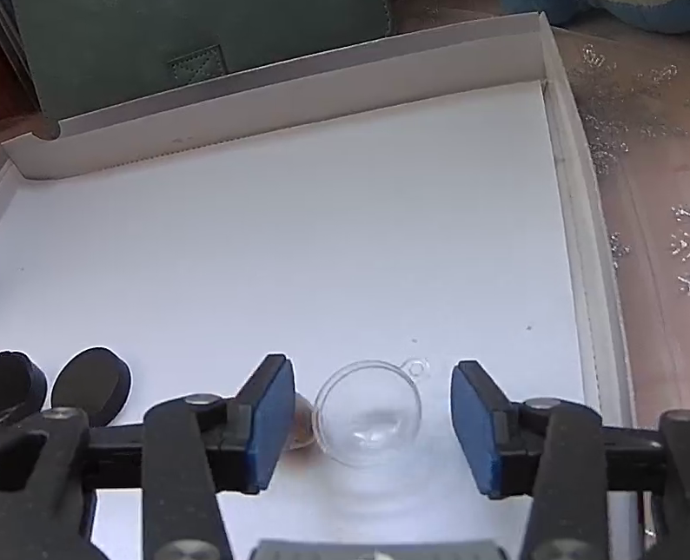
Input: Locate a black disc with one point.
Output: 94,384
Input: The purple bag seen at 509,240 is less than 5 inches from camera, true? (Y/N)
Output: Can't see any purple bag.
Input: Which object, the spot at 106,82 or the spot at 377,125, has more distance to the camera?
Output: The spot at 106,82.
